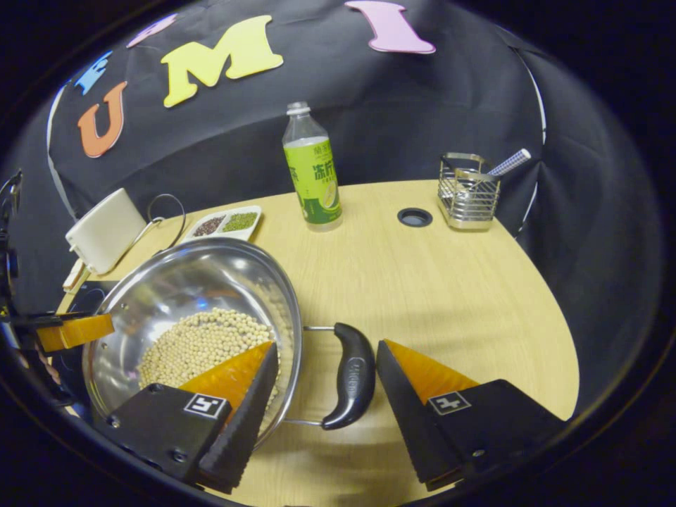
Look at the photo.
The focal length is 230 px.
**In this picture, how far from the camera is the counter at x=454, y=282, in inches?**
approximately 8.9 in

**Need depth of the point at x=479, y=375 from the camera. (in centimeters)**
approximately 13.8 cm

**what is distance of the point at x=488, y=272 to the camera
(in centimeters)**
approximately 22.5 cm

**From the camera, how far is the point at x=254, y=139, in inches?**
approximately 19.0 in

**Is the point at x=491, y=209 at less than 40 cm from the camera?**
yep

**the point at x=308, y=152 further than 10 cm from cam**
yep

